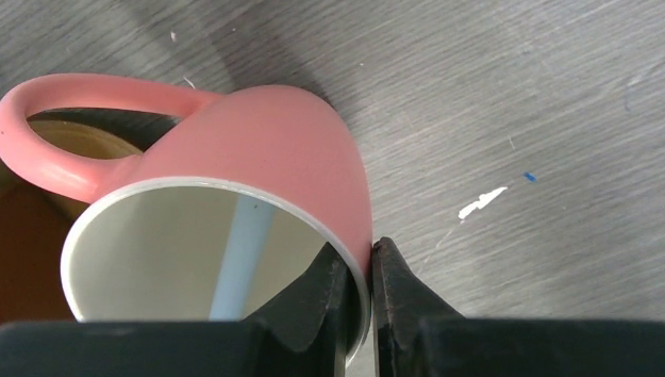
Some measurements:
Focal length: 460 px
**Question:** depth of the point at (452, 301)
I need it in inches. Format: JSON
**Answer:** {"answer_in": 10.7}

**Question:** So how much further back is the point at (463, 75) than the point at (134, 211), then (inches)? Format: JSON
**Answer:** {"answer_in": 2.2}

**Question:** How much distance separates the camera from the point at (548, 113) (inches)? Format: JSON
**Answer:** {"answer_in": 8.2}

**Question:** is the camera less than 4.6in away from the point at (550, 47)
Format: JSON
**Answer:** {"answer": false}

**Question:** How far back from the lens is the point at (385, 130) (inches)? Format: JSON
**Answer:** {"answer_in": 8.6}

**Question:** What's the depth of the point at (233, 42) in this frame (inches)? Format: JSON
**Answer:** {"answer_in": 7.9}

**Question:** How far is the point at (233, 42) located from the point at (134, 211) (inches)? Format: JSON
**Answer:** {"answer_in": 3.6}

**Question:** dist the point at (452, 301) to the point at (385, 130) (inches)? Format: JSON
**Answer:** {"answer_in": 4.7}

